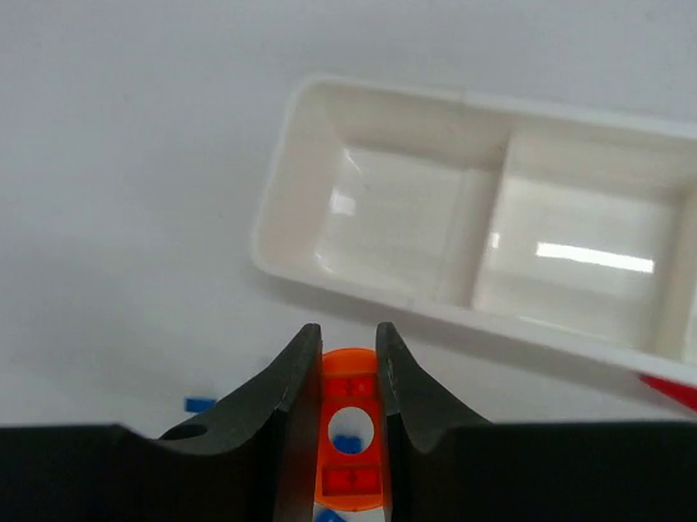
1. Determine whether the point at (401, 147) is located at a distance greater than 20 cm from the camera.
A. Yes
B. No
A. Yes
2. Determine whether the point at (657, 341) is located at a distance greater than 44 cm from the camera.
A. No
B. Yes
A. No
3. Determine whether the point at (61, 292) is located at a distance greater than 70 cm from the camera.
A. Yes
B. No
B. No
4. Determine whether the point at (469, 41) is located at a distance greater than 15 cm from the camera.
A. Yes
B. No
A. Yes
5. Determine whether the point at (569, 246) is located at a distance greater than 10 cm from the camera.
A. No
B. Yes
B. Yes
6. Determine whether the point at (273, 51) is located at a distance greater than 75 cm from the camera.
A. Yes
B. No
B. No
